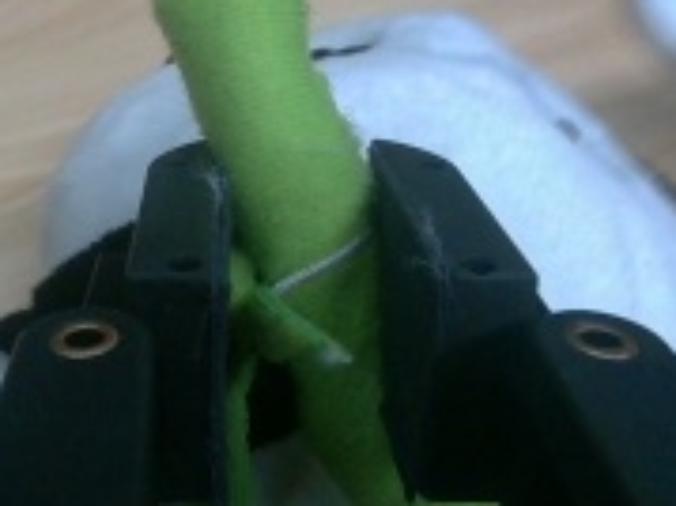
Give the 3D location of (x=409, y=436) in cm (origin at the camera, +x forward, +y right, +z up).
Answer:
(8.7, 0.7, -1.8)

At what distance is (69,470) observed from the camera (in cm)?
5.6

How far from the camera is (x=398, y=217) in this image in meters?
0.092

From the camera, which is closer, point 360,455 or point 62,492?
point 62,492

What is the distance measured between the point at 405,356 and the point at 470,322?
1.2cm

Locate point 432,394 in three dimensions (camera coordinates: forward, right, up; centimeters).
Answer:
(8.1, 0.9, -1.3)

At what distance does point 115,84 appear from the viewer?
11.06 inches

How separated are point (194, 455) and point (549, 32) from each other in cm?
30.3

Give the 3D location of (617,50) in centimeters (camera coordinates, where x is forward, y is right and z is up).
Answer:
(34.5, 11.2, 8.3)

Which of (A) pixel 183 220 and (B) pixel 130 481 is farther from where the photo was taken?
(A) pixel 183 220

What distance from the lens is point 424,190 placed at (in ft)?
0.312

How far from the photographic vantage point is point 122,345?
0.225 ft

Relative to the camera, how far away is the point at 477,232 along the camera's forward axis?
87 millimetres

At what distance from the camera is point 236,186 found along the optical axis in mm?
97

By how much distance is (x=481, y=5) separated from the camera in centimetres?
34.4

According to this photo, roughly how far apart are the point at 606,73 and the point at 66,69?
20.9 cm

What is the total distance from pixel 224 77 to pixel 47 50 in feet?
0.710

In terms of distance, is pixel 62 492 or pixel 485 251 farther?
pixel 485 251

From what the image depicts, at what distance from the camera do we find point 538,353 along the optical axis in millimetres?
75
